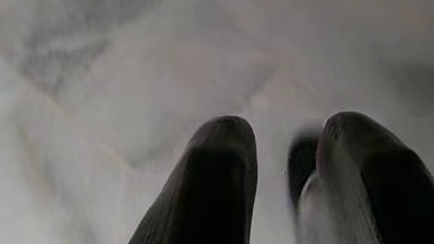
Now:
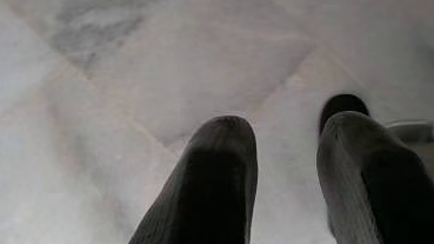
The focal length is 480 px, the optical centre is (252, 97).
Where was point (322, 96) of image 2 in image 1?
[287, 114]
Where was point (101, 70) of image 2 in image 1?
[69, 94]
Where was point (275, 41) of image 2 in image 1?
[239, 62]
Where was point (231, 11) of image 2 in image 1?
[194, 33]
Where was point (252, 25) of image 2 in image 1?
[215, 46]
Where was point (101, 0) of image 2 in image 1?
[68, 26]
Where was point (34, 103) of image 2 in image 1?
[3, 128]
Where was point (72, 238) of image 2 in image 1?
out of view
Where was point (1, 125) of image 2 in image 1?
out of view
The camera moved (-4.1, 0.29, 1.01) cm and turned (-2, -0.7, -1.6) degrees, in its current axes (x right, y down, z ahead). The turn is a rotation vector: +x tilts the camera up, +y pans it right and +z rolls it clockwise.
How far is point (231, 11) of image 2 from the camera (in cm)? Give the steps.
Same point in image 1: (194, 33)
Lens distortion: small
Without the rotation = (194, 33) rotated by (2, 0.7, 1.6) degrees = (202, 14)
Shift in x = 202 - 231 = -29 px
Pixels from centre = 202 - 252 = -50 px
Depth = (focal length * move right - pixels from centre * move ahead) / shift = (480 * (-4.1) - (-50) * 1.01) / (-29) = (-1968 - (-50.5)) / (-29) = -1917.5 / (-29) = 66.1 cm
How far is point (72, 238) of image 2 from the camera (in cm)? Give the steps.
Same point in image 1: out of view, so can't triangulate
Depth by eye ≈ 67.8 cm
